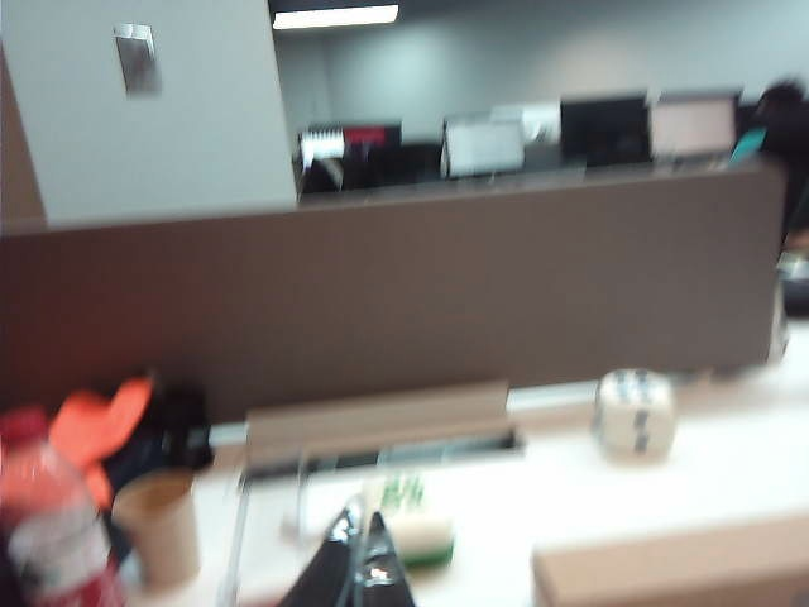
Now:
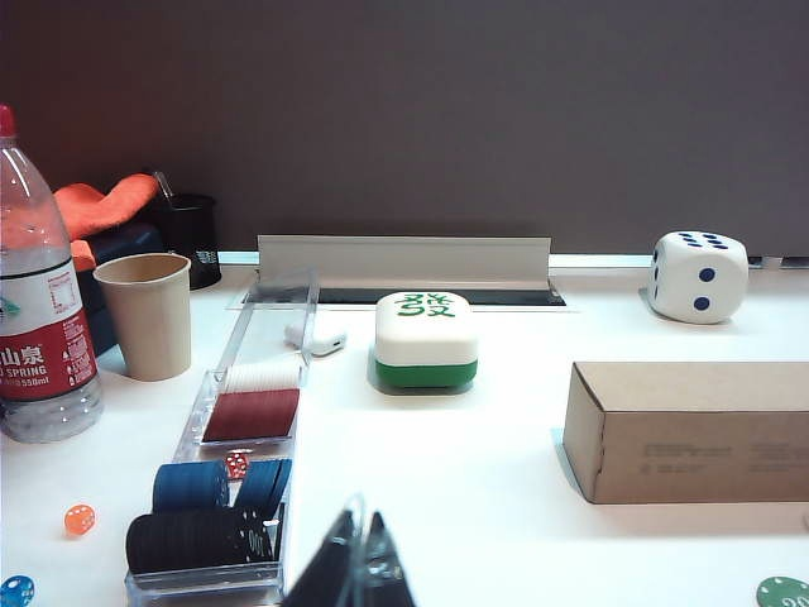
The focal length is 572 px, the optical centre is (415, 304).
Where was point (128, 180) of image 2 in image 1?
[125, 392]
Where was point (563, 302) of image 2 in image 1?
[524, 445]
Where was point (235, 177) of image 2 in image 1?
[221, 364]
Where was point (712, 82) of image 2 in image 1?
[622, 242]
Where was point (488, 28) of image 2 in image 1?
[429, 222]
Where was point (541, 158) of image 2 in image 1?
[489, 316]
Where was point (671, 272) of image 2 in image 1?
[612, 423]
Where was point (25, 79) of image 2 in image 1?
[25, 305]
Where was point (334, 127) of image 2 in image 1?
[305, 313]
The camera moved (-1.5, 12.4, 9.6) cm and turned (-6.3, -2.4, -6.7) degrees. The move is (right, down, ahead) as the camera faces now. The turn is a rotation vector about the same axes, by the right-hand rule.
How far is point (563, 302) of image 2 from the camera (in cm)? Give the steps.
In image 1: (524, 445)
Lens distortion: small
With the camera's turn undone = (524, 445) rotated by (6.3, 2.4, 6.7) degrees = (533, 394)
Shift in y = 394 − 302 = 92 px
Pixels from centre = 394 − 304 = 90 px
Depth = (focal length × move down − pixels from centre × move ahead) ÷ shift = (572 × 12.4 − 90 × 9.6) ÷ 92 = (7092.8 − 864) ÷ 92 = 6228.8 ÷ 92 = 67.7 cm
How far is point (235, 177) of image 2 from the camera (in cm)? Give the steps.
In image 1: (221, 364)
Lens distortion: small
With the camera's turn undone = (221, 364) rotated by (6.3, 2.4, 6.7) degrees = (246, 279)
Shift in y = 279 − 177 = 102 px
Pixels from centre = 279 − 304 = -25 px
Depth = (focal length × move down − pixels from centre × move ahead) ÷ shift = (572 × 12.4 − (-25) × 9.6) ÷ 102 = (7092.8 − (-240)) ÷ 102 = 7332.8 ÷ 102 = 71.9 cm
